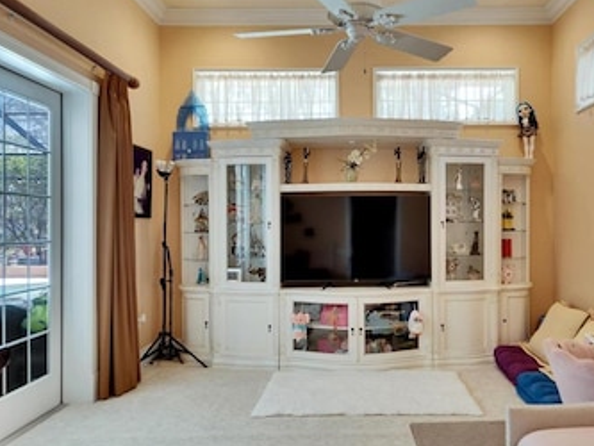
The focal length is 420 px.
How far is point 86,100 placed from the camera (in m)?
3.45

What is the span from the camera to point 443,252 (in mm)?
3781

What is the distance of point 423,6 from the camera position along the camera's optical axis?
6.97ft

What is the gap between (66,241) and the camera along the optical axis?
349 centimetres

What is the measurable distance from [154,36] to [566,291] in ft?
15.8

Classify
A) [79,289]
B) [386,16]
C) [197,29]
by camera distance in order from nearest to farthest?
1. [386,16]
2. [79,289]
3. [197,29]

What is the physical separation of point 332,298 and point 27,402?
2.27 metres

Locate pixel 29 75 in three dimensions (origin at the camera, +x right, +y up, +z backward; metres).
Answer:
(-1.70, 0.97, -3.12)

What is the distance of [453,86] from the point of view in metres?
4.19

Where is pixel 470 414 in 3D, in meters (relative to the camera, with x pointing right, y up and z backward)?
(1.24, -1.35, -2.82)

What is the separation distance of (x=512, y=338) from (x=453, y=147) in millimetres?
1967

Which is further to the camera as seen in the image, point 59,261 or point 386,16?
point 59,261

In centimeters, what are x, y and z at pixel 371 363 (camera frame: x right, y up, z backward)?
(73, -128, -380)

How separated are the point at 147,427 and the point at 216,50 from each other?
3507mm

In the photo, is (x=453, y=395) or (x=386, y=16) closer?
(x=386, y=16)

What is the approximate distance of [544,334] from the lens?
3.45 meters

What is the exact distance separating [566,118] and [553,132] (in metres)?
0.25

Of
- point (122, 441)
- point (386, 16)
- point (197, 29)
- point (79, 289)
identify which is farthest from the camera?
point (197, 29)

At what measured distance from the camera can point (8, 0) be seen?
8.36ft

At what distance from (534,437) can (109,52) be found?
3.97m

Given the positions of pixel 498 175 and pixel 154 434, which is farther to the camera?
pixel 498 175

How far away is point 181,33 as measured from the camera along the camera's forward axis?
4.63m

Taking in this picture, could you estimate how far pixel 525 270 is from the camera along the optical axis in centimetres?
397
